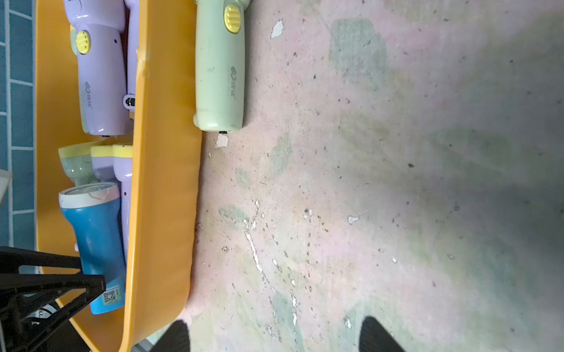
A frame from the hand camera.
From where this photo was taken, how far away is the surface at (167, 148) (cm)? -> 19.3 cm
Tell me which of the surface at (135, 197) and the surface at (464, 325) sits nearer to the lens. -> the surface at (464, 325)
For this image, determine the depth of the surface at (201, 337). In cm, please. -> 25.8 cm
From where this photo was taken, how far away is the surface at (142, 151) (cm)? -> 17.5 cm
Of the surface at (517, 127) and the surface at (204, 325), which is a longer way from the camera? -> the surface at (204, 325)
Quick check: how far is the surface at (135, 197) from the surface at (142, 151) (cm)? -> 3.0 cm
